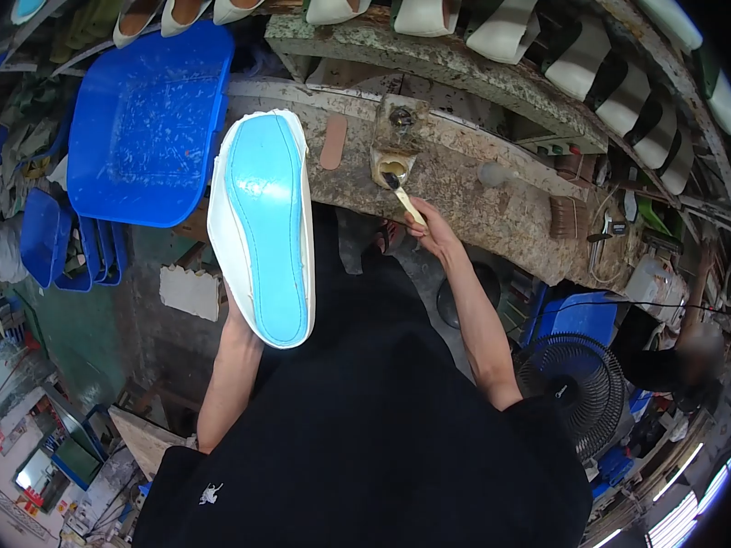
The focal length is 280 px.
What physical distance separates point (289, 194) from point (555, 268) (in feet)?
2.774

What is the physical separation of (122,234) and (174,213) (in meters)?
1.399

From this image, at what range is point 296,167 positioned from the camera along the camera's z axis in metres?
0.248

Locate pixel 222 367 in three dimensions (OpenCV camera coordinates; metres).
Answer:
(-0.178, 0.118, 0.307)

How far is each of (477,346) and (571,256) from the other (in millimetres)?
576

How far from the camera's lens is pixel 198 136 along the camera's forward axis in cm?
59.3

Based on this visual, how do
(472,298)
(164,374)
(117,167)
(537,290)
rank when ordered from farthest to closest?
(164,374) > (537,290) > (117,167) > (472,298)

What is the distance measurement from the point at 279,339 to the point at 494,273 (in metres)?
1.487

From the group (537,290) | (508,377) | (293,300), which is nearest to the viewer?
(293,300)

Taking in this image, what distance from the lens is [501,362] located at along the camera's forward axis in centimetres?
41.2

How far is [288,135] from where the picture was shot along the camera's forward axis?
25.1 cm

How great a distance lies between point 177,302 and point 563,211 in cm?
148.1

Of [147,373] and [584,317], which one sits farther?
[147,373]

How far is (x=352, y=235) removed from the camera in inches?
54.46

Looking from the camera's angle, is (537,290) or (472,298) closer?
(472,298)

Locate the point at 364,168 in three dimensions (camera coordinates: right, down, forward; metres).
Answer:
(0.001, -0.255, 0.654)

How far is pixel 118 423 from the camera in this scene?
103.7 cm

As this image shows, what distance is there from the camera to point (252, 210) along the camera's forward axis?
244 mm

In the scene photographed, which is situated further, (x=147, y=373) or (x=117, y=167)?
(x=147, y=373)

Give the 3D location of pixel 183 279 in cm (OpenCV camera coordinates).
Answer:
(-77.5, 2.4, 102.4)

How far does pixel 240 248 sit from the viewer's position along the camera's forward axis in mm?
258

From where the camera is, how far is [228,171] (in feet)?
0.793

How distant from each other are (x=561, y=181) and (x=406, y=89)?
0.524 meters
